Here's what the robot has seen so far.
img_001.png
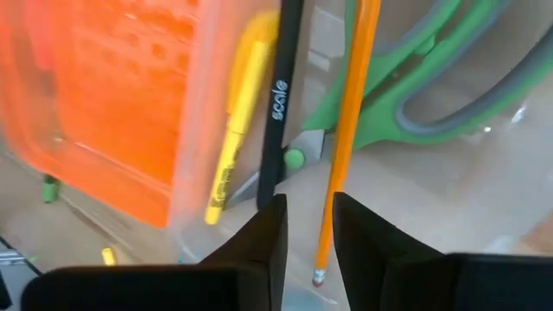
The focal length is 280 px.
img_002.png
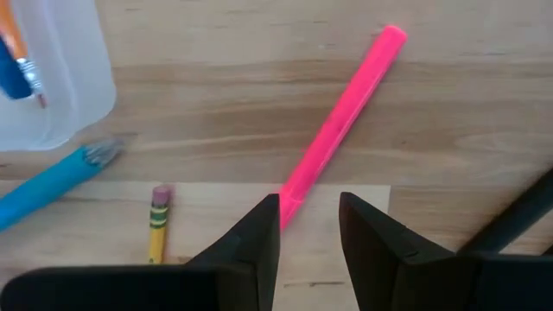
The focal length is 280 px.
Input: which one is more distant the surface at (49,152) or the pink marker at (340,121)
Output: the surface at (49,152)
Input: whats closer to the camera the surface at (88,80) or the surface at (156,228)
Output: the surface at (88,80)
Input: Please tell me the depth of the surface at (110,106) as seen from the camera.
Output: 12.6 cm
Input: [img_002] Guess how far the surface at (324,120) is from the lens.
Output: 11.7 cm
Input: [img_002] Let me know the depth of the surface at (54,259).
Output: 16.6 cm
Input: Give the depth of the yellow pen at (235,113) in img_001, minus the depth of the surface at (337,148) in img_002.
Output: 2.8 cm
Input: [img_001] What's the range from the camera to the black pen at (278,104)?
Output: 13.5 cm
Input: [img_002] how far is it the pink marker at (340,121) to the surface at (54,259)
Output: 18.5 cm
